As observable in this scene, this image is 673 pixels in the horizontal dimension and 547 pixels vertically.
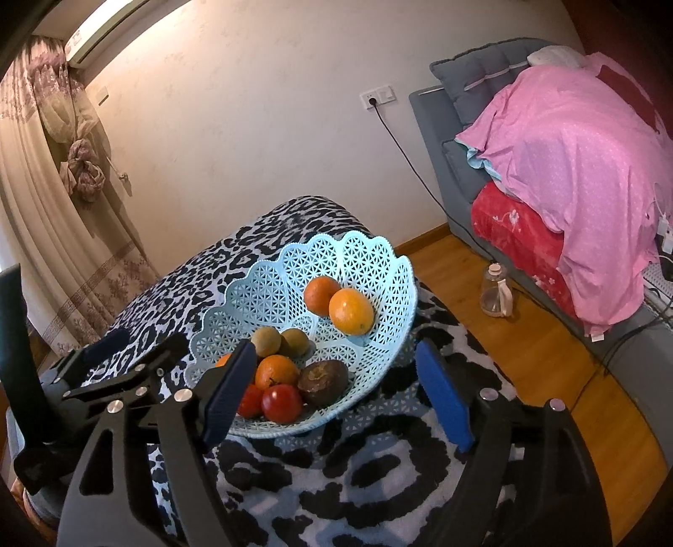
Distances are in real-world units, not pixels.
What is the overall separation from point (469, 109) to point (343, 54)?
678 millimetres

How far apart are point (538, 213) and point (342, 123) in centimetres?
97.8

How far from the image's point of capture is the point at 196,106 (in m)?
0.946

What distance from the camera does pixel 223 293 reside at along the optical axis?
1.296 feet

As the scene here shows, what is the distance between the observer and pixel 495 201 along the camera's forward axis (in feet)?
3.079

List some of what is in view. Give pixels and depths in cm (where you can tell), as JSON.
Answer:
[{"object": "clear bottle", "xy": [496, 295]}, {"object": "light blue lattice basket", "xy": [370, 261], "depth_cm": 24.7}, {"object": "pink blanket", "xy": [581, 168]}]

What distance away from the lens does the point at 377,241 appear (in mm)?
235

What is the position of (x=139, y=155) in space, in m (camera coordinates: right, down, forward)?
(-1.038, -0.647, 0.985)

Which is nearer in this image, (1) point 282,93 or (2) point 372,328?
(2) point 372,328

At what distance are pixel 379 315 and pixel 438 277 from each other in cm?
115.2

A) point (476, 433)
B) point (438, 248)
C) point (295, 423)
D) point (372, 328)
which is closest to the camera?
point (476, 433)

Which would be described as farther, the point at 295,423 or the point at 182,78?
the point at 182,78

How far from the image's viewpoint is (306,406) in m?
0.178

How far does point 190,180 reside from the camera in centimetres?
112.4

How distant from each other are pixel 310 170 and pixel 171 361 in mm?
1231

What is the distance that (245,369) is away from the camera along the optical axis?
0.336 feet

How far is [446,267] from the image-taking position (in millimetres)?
1291

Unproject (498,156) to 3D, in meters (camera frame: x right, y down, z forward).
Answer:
(0.685, -0.496, 0.831)
